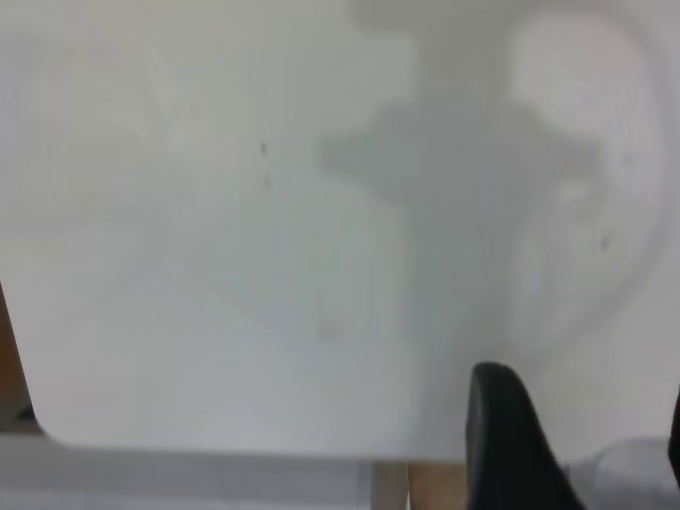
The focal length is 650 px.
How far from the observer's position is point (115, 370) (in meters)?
0.495

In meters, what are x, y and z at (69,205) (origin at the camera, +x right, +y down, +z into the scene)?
(-0.195, -0.040, 0.462)

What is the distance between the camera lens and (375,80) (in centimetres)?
39.5

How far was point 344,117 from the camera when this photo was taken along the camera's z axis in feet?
1.328

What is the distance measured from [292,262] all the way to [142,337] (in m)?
0.132

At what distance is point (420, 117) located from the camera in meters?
0.396

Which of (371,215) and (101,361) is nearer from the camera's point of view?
(371,215)

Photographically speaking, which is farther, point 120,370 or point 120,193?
point 120,370

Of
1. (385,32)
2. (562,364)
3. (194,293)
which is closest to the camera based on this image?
(385,32)

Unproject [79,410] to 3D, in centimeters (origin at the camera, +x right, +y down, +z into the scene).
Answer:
(-20.9, 11.6, 51.3)

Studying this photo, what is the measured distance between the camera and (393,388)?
452mm

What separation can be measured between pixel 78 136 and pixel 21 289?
0.426ft

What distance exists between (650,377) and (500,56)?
0.720ft

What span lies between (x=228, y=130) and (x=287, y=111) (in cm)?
4.2

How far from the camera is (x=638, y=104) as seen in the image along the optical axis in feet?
1.214

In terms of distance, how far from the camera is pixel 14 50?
0.436m

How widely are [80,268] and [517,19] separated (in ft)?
1.111

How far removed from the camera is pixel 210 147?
42.8 cm

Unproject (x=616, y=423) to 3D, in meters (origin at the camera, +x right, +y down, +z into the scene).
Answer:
(0.175, 0.104, 0.426)

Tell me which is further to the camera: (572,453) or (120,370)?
(120,370)

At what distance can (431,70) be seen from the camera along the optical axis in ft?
1.268

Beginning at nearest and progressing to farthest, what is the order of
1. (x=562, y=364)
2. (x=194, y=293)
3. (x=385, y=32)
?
1. (x=385, y=32)
2. (x=562, y=364)
3. (x=194, y=293)

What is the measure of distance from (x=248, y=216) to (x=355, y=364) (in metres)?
0.127
